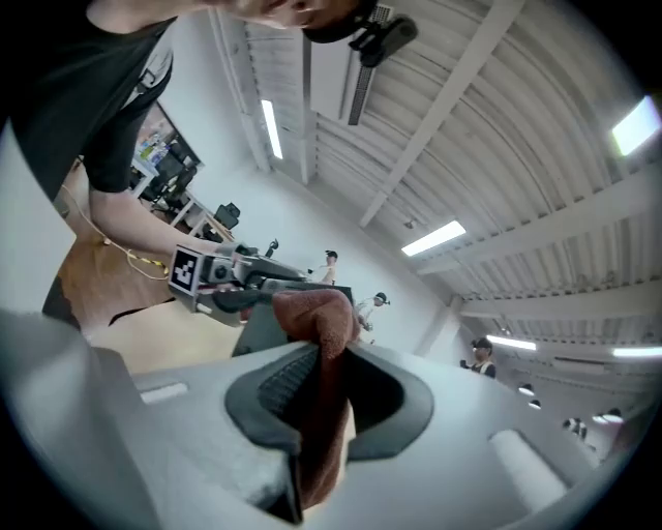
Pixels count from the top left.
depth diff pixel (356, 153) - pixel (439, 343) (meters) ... -0.71
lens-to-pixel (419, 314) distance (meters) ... 3.35
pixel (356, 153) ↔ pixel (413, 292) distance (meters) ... 3.15
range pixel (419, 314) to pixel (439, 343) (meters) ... 0.86
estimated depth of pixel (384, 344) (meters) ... 3.14
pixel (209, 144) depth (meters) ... 2.49
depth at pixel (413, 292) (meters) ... 3.42
